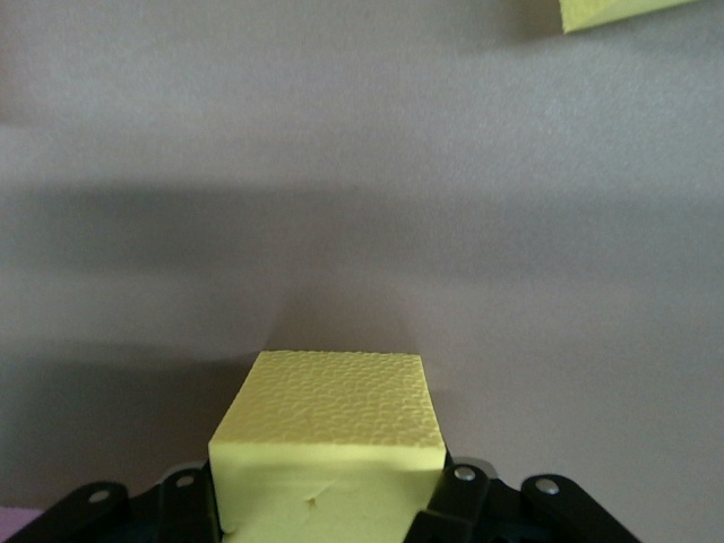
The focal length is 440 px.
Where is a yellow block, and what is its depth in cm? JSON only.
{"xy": [328, 447], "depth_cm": 10.4}
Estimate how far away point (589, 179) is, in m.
0.149
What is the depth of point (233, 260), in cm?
15.8
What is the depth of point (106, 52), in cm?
14.3
